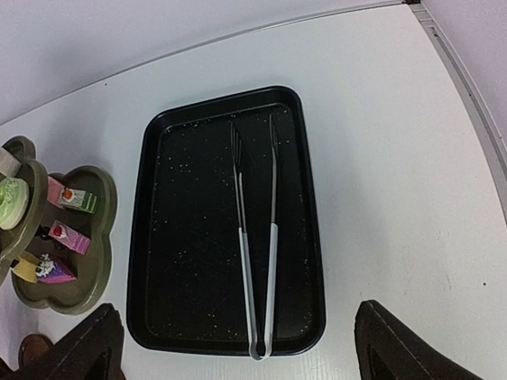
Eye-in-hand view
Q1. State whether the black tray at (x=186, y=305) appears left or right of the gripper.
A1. left

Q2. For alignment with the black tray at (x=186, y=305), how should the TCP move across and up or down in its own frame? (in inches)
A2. 2.5 in to the left and 8.7 in down.

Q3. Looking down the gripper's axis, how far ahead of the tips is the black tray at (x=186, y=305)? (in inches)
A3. Roughly 7.0 in.

